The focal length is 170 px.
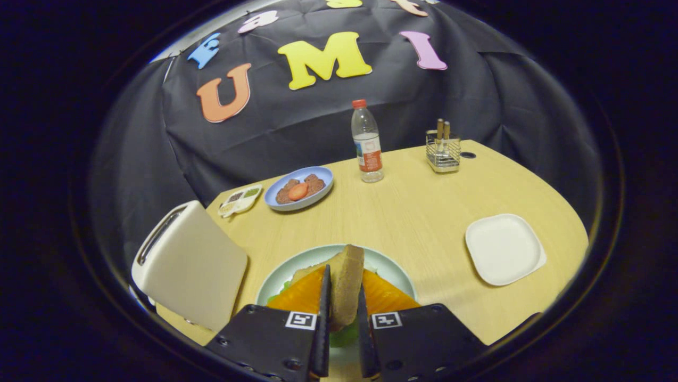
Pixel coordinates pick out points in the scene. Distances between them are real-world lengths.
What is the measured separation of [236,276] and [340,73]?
813 mm

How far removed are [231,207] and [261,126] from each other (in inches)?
16.72

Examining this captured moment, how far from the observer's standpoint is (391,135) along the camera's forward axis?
690 millimetres

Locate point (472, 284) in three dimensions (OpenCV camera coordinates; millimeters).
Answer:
(174, 141, 136)

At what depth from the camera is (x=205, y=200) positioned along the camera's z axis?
795 millimetres

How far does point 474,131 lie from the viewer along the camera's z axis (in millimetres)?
631

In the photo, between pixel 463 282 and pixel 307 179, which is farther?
pixel 307 179

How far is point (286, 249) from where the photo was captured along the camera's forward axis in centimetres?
30.0

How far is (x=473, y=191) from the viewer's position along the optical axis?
302 mm

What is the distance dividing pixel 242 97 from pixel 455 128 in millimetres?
1025

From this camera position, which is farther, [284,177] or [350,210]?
[284,177]

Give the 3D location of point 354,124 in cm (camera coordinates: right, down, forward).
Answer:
(3.6, -17.9, 37.8)

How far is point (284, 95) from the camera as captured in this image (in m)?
0.595

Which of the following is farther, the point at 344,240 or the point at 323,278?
the point at 344,240

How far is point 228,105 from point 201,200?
633 millimetres

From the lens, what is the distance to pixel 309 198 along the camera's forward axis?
0.399 m

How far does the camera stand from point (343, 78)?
1.836 ft

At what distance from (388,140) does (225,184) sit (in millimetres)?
857

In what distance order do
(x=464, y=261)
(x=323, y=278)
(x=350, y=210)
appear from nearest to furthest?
1. (x=323, y=278)
2. (x=464, y=261)
3. (x=350, y=210)

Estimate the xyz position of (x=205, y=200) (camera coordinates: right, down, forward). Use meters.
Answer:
(-0.803, 0.056, 0.794)

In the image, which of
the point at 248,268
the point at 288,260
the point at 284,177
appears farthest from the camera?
the point at 284,177

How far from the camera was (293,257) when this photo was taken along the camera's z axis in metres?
0.244

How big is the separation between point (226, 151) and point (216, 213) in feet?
1.188
